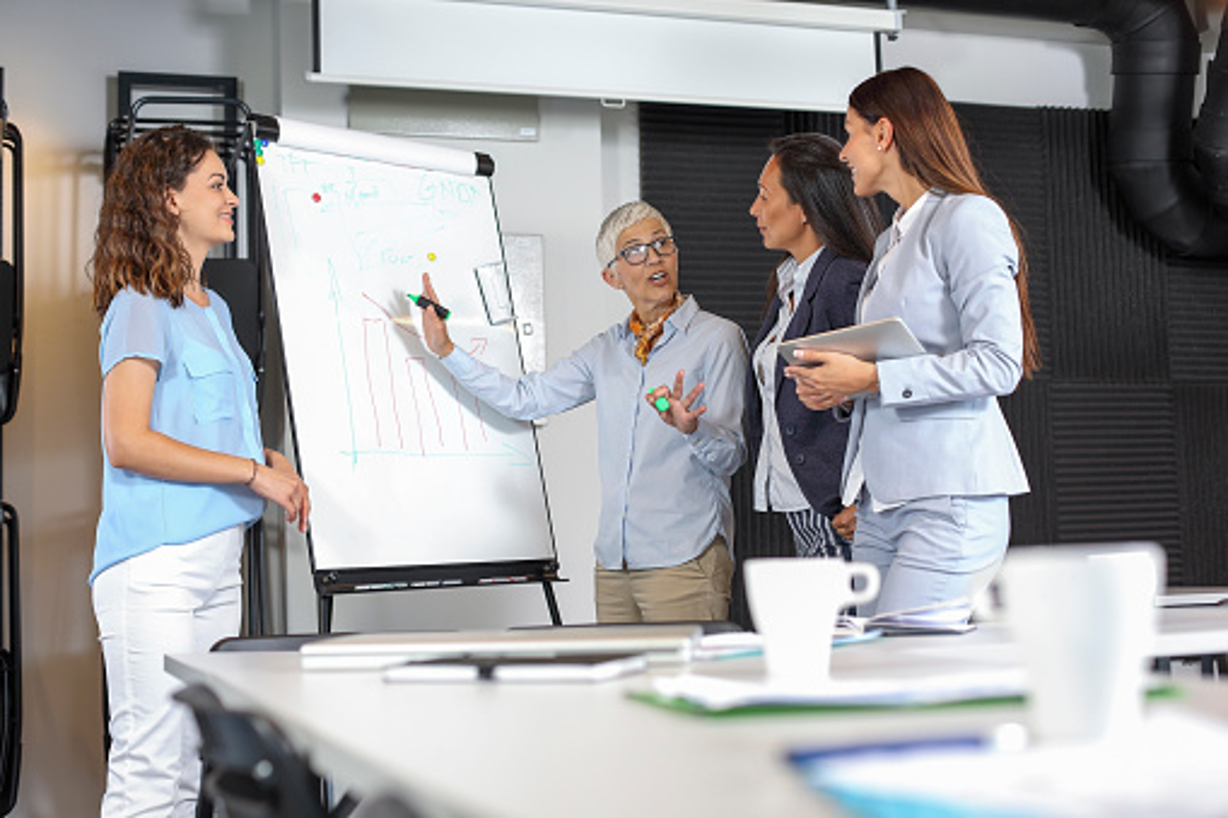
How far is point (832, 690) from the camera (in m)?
0.976
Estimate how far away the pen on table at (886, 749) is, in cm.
68.8
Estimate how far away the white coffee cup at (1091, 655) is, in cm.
69.1
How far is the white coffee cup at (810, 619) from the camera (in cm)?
107.1
